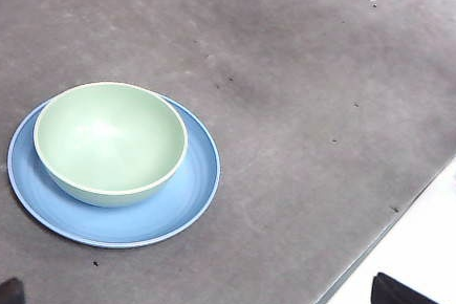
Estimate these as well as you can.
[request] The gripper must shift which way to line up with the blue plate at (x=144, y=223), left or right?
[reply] Left.
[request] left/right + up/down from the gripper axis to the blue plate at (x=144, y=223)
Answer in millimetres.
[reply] 53 mm to the left and 127 mm down.
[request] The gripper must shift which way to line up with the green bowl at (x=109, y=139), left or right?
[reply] Left.
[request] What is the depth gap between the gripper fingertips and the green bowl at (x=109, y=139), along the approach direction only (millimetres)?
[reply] 370 mm.
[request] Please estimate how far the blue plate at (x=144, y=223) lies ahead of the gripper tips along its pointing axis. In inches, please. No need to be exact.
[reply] 12 in.
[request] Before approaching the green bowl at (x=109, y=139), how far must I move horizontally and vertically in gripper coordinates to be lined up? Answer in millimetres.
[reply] 95 mm to the left and 68 mm down.
